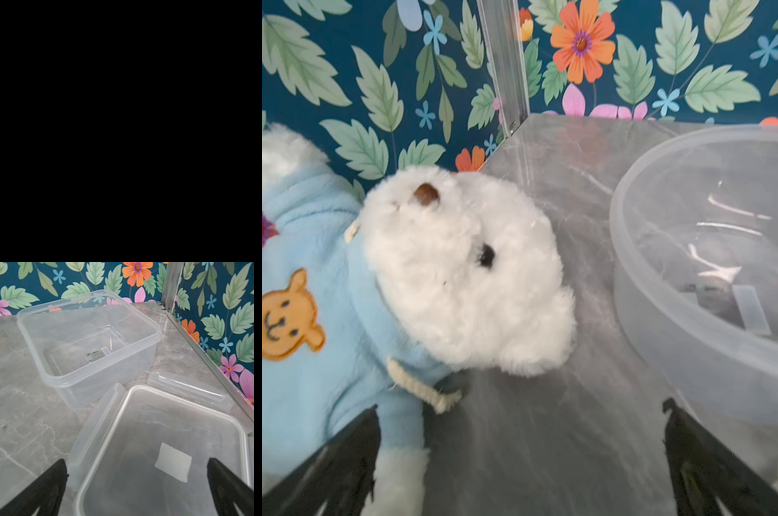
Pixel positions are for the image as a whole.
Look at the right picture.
Q: By how much should the gripper move forward to bring its tips level with the round box located at 775,276? A rough figure will do.
A: ~0.11 metres
Q: Please say if the round box located at 775,276 is on the left or right of the tool.
A: right
